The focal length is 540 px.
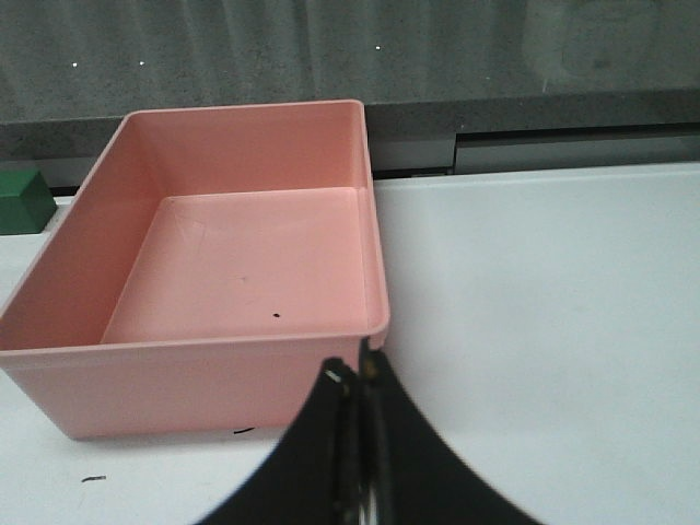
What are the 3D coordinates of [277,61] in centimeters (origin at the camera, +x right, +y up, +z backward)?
(-8.3, 22.5, -64.7)

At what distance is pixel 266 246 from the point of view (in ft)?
1.72

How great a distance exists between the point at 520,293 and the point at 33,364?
0.37 metres

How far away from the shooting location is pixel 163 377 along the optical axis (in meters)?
0.33

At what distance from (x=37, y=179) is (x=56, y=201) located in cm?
3.4

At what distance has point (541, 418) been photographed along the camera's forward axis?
0.38m

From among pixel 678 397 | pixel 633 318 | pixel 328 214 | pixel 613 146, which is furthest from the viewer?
pixel 613 146

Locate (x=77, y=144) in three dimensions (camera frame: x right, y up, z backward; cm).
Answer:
(-29.0, 11.3, -58.4)

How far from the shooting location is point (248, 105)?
22.67 inches

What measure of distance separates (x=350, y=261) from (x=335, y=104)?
162 mm

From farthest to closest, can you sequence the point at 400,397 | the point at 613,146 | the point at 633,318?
the point at 613,146
the point at 633,318
the point at 400,397

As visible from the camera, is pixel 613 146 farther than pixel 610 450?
Yes

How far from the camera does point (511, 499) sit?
0.34 metres

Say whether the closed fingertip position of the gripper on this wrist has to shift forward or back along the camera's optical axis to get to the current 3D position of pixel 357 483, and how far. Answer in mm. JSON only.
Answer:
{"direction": "back", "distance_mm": 34}

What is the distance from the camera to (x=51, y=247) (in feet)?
1.26

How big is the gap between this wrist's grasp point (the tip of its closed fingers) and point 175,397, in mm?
259

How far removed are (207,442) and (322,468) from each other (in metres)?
0.33

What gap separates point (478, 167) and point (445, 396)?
1.048 ft

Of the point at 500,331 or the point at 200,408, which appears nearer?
the point at 200,408

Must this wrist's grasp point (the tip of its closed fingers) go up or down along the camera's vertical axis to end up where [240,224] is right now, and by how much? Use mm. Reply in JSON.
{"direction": "up", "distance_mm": 58}

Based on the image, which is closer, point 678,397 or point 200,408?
point 200,408

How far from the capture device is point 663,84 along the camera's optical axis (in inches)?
22.36

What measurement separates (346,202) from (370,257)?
0.612ft

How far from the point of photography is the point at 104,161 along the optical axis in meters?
0.47

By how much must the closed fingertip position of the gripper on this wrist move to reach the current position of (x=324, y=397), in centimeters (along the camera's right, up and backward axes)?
(-0.7, 0.6, 2.3)

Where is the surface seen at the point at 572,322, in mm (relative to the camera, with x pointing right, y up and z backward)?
(184, -59, -441)

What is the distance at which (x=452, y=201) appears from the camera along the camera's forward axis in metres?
0.57
